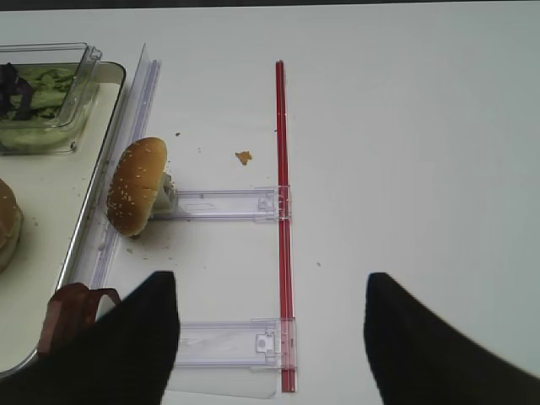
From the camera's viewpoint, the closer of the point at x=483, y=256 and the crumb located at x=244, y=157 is the point at x=483, y=256.
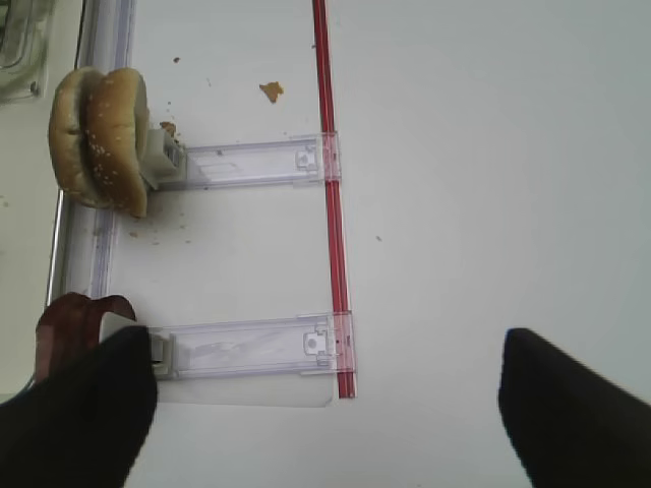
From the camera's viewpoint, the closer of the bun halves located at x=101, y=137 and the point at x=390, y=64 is the bun halves located at x=101, y=137.
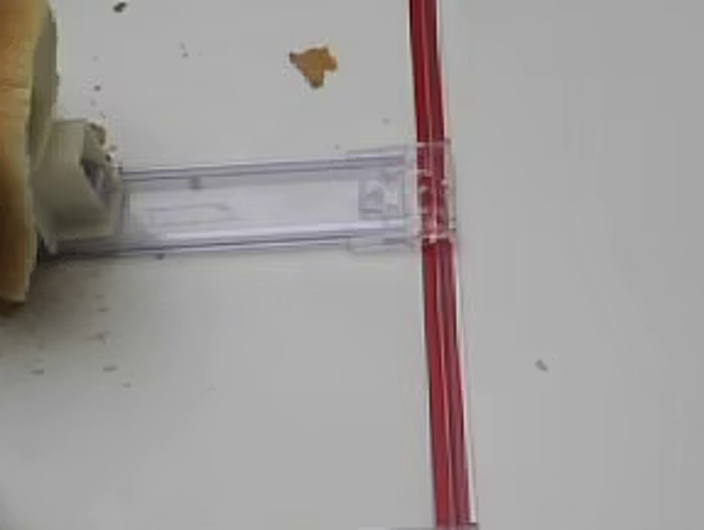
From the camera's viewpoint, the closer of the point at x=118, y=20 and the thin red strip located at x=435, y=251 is the thin red strip located at x=435, y=251.
